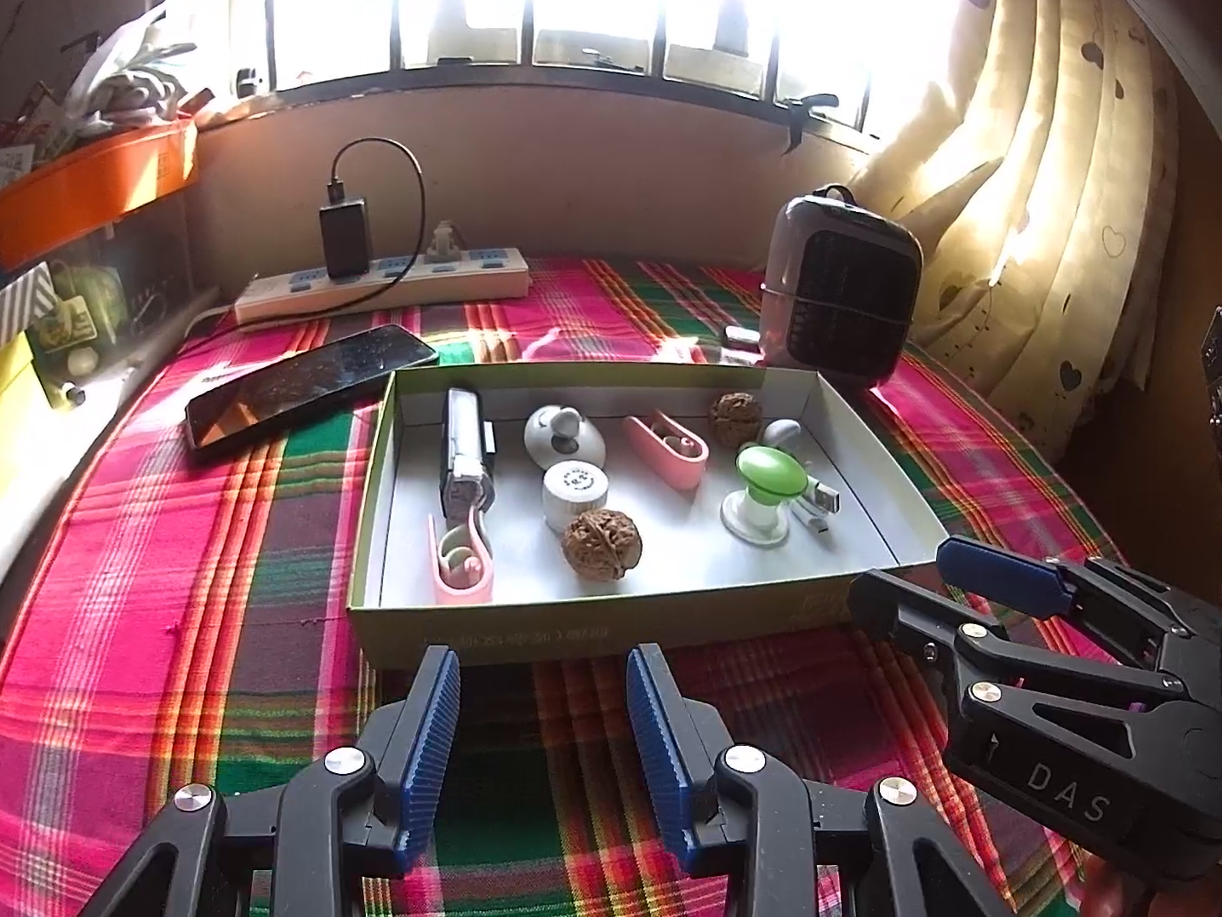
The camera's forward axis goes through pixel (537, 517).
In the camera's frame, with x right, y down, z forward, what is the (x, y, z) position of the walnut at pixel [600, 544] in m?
[0.021, 0.006, 0.185]
